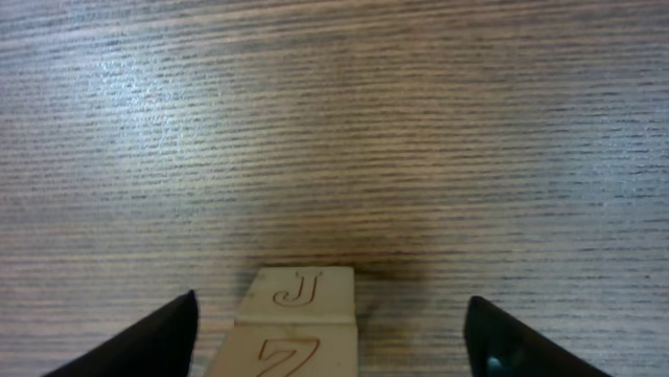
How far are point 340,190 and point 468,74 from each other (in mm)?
50

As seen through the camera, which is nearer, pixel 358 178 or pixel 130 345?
pixel 130 345

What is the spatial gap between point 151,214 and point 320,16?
0.267 ft

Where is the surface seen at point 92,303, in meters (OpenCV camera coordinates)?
(-0.085, 0.041, 0.119)

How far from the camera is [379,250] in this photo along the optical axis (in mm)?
109

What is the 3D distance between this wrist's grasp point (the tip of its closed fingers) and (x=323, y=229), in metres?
0.025

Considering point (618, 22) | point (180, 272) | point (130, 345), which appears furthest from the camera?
point (180, 272)

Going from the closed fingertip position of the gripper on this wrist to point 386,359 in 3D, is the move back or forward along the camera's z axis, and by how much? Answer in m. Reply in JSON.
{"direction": "forward", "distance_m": 0.022}

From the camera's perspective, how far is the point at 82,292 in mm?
118

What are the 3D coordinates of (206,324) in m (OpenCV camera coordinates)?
(-0.044, 0.048, 0.118)

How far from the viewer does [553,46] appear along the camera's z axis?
9.4cm

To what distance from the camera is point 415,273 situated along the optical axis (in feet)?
0.360

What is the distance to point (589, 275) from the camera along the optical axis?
107 millimetres

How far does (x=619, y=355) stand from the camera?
11.2 cm

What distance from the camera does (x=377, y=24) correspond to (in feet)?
0.311

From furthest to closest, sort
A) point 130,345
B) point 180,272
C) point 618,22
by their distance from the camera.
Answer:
point 180,272
point 618,22
point 130,345

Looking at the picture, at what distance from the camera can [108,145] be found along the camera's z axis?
107 millimetres

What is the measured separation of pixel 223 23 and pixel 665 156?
0.440 feet

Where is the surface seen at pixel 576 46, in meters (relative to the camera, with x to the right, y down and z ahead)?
(0.068, -0.039, 0.093)

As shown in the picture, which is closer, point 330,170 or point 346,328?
point 346,328

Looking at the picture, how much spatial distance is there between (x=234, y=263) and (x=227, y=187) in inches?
1.01

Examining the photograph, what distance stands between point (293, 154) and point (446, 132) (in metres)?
0.046

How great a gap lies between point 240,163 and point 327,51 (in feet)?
0.139

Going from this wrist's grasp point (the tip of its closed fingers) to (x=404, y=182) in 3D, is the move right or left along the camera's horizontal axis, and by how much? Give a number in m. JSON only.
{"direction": "right", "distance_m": 0.022}

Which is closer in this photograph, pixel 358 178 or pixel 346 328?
pixel 346 328

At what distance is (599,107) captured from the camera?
96mm

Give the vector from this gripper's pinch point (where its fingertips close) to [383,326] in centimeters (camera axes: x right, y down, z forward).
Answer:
(1.8, 1.2, 1.9)
